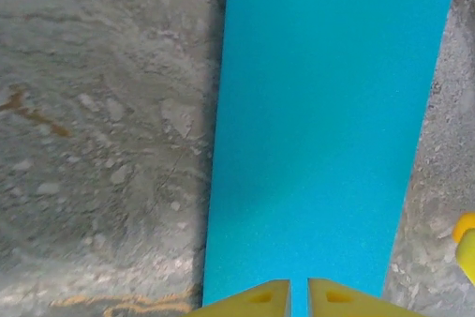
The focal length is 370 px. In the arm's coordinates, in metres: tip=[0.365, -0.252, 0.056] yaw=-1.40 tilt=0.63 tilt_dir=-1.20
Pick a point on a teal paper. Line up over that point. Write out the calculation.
Teal paper: pixel (336, 19)
Spot straight below the gripper: (233, 238)
Error right in the picture ≈ 0.038 m
Error up in the picture ≈ 0.068 m
Picture right, in the arm's axes = (cos(yaw), sin(yaw)) = (cos(-1.40), sin(-1.40)) = (0.170, -0.985)
Picture up, in the arm's axes = (-sin(yaw), cos(yaw)) = (0.985, 0.170)
Move = error right × picture right + error up × picture up = 0.038 × (0.170, -0.985) + 0.068 × (0.985, 0.170) = (0.073, -0.026) m
Target = tip + move = (0.365, -0.252) + (0.073, -0.026) = (0.438, -0.278) m
Length of the move = √(0.073² + (-0.026)²) = 0.077 m
Already lined up (within 0.02 m)? 0.077 ≥ 0.02, so no
